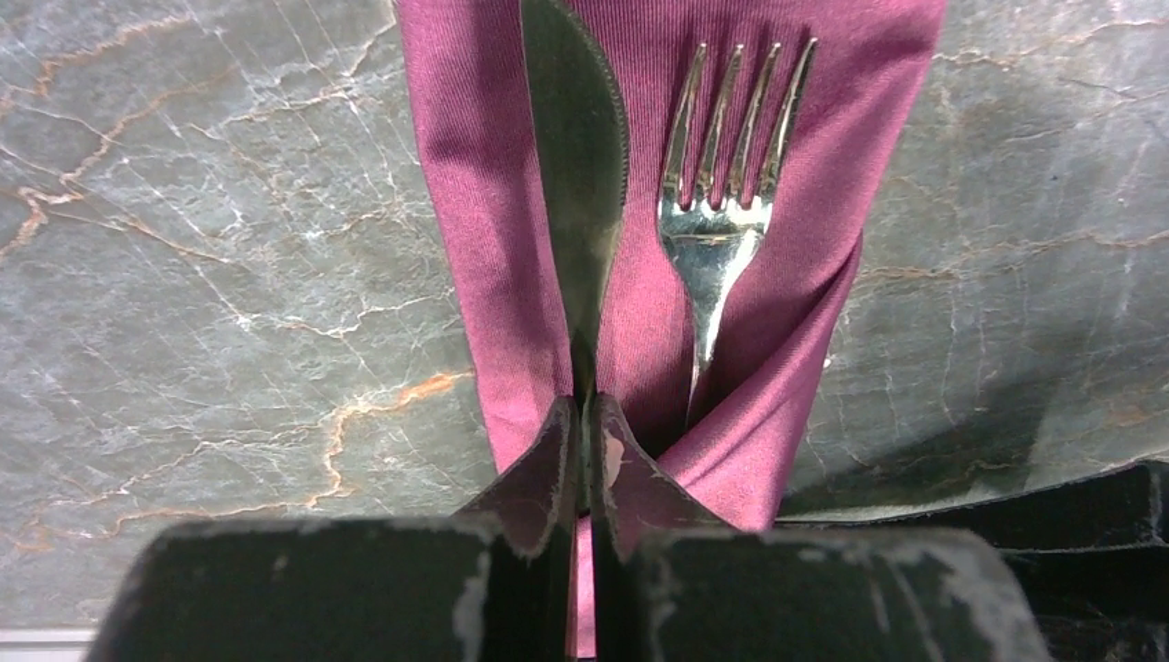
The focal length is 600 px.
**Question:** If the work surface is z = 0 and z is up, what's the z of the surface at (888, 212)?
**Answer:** Its height is 0.0 inches.

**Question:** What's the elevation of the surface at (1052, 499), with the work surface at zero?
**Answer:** Its height is 1.4 inches.

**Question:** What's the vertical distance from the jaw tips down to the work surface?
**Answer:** The drop is 1.1 inches.

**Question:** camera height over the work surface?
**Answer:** It's 5.2 inches up.

